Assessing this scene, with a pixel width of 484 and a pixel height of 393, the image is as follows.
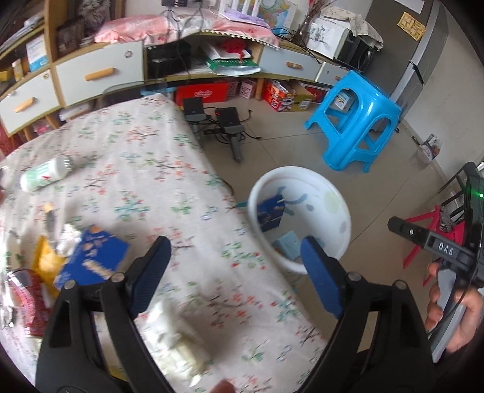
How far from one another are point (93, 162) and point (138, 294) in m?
0.274

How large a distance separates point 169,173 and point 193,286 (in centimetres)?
15.6

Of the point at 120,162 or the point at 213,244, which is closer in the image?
the point at 213,244

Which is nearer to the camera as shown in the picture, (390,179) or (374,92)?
(374,92)

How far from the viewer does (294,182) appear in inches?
14.04

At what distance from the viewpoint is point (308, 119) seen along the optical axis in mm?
1079

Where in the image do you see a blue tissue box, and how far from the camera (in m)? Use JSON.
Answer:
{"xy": [93, 260], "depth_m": 0.138}

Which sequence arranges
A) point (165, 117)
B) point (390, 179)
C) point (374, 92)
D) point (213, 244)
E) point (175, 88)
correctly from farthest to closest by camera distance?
point (390, 179), point (175, 88), point (374, 92), point (165, 117), point (213, 244)

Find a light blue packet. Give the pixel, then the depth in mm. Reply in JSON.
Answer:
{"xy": [286, 244], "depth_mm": 311}

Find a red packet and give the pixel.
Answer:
[31,302]

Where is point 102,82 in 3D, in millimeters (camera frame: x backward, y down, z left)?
(-496, -420, 518)

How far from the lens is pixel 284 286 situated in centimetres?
20.0

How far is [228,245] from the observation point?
8.50 inches

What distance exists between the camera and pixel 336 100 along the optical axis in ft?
4.525

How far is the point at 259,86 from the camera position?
3.178 feet

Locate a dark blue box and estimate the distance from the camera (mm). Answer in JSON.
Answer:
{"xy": [270, 213], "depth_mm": 393}

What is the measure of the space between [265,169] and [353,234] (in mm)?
473

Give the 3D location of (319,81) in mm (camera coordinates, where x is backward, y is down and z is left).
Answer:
(-1035, -748, -582)

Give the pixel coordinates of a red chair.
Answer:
(458,232)

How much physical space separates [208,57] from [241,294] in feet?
3.154

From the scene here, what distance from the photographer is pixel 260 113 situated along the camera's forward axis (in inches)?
38.71

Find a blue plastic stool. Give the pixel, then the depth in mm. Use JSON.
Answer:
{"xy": [354, 130], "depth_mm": 700}

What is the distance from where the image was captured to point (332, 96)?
2.609 feet
